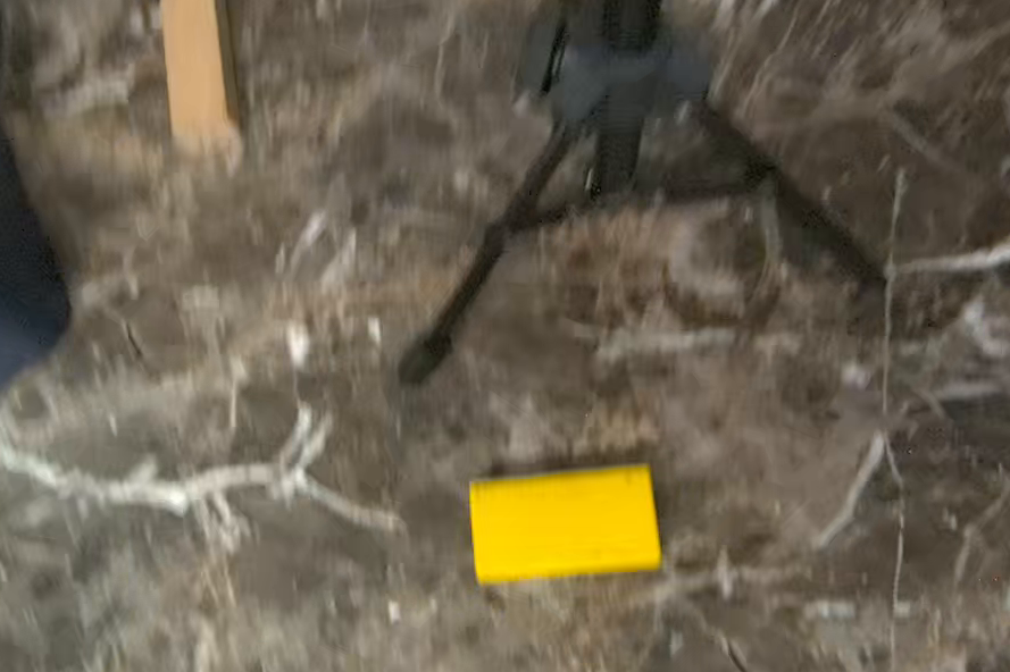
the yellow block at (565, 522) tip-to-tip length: 2.3 inches
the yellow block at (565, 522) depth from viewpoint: 9.7 inches
